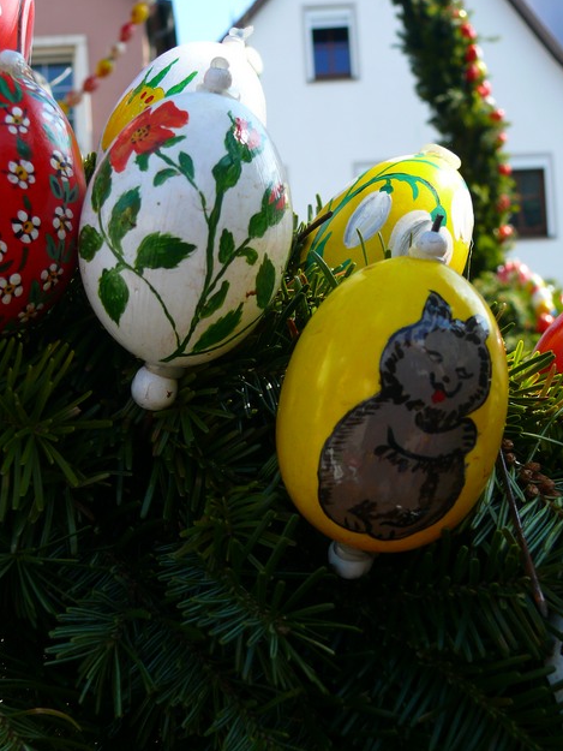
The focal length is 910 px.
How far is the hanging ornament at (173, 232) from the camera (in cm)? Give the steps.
Opposite edges: (166, 96), (166, 406)
Physical span ≈ 7.9 cm
Span in pixels = 406 - 96 = 310 px
Distance from the camera = focal length · physical span / span in pixels = 910 · 7.9 / 310 = 23.2 cm
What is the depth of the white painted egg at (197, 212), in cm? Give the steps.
Opposite edges: (165, 97), (163, 409)
Physical span ≈ 8.0 cm
Span in pixels = √((165 - 163)² + (409 - 97)²) = 312 px
Distance from the camera = focal length · physical span / span in pixels = 910 · 8.0 / 312 = 23.3 cm
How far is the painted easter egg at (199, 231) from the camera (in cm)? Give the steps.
Opposite edges: (168, 97), (168, 406)
Physical span ≈ 7.9 cm
Span in pixels = 406 - 97 = 309 px
Distance from the camera = focal length · physical span / span in pixels = 910 · 7.9 / 309 = 23.3 cm
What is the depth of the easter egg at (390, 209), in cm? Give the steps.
Opposite edges: (308, 238), (472, 238)
Physical span ≈ 5.7 cm
Span in pixels = 472 - 308 = 164 px
Distance from the camera = focal length · physical span / span in pixels = 910 · 5.7 / 164 = 31.6 cm
